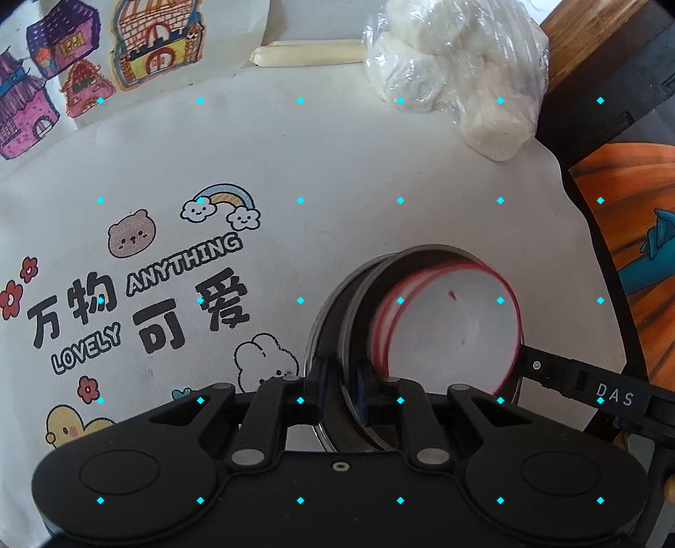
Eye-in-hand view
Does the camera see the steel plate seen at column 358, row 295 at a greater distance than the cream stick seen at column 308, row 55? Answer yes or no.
No.
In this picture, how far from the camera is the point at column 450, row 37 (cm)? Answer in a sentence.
It's 19.2 centimeters away.
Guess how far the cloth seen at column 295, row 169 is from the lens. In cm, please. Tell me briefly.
Looks like 23.3 centimeters.
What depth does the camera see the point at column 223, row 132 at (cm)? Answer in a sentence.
I'd estimate 22.2 centimeters.
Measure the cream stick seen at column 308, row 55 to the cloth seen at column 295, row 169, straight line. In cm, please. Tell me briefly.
Roughly 13.9 centimeters in a straight line.
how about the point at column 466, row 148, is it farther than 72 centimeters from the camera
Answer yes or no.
No.
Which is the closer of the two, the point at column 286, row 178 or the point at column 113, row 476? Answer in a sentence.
It's the point at column 113, row 476.
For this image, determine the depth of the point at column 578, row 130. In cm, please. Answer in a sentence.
It's about 43.7 centimeters away.
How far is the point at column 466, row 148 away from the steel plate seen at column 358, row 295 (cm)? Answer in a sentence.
I get 24.7 centimeters.
